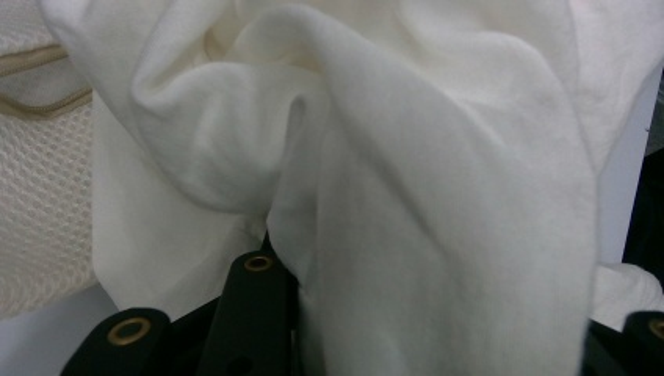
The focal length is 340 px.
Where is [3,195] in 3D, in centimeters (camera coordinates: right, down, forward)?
(-12.0, 0.2, 12.3)

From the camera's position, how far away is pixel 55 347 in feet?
0.42

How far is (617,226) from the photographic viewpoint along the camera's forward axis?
0.18 meters

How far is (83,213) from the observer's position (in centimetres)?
12.1

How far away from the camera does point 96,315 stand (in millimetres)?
121

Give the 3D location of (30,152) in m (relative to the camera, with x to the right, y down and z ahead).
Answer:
(-0.114, -0.013, 0.128)

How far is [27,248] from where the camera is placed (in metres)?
0.11

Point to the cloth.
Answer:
[392,157]

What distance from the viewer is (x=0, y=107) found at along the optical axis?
131 millimetres

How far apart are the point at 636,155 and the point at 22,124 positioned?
30.5 centimetres

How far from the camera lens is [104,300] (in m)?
0.12

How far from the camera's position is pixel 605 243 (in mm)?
179
